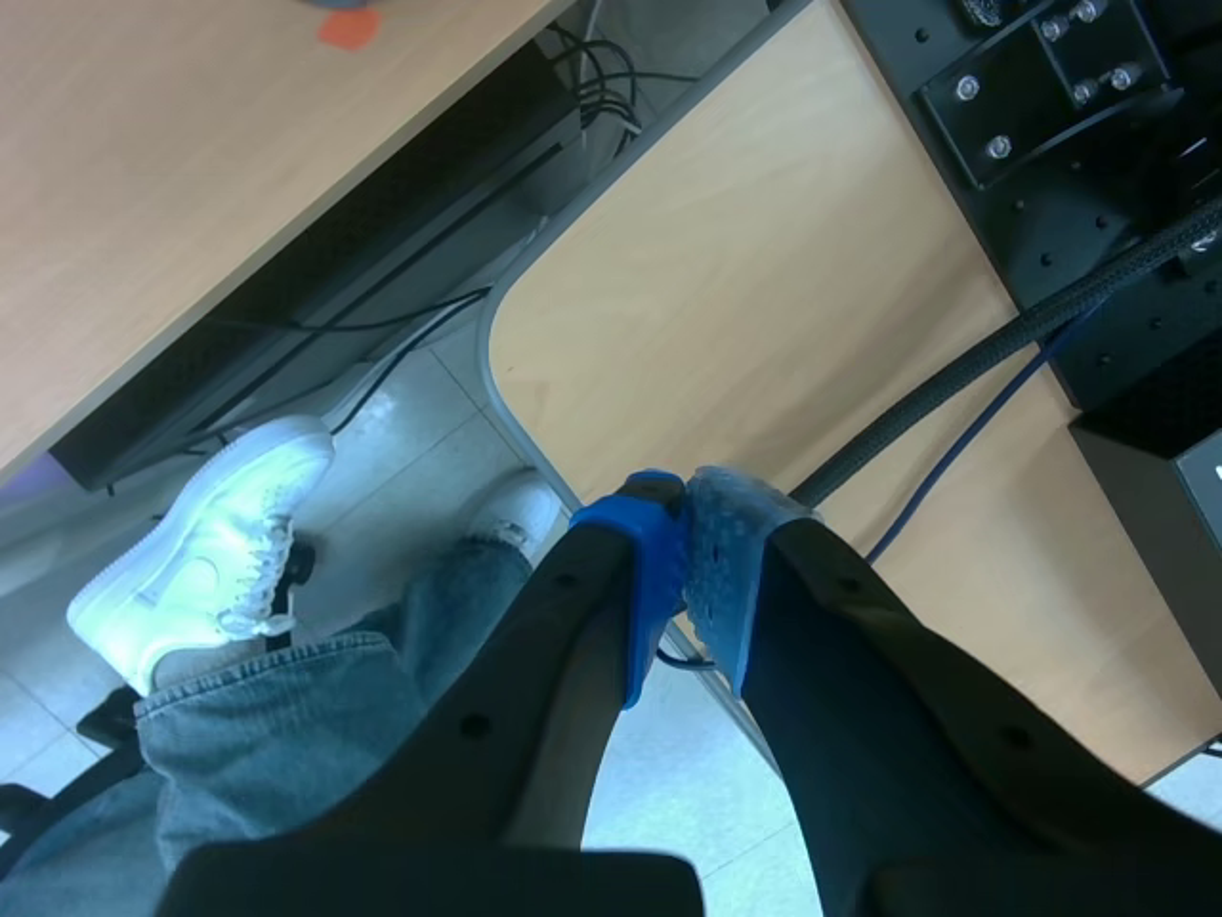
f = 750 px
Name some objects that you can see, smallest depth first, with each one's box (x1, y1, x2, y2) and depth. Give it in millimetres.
black cable: [790, 197, 1222, 506]; 319 mm
black box: [1071, 332, 1222, 690]; 330 mm
black metal mounting plate: [842, 0, 1222, 411]; 333 mm
black cable: [865, 309, 1094, 565]; 368 mm
black box: [52, 44, 580, 489]; 526 mm
white sneaker: [67, 416, 334, 695]; 659 mm
white sneaker: [468, 470, 561, 562]; 1148 mm

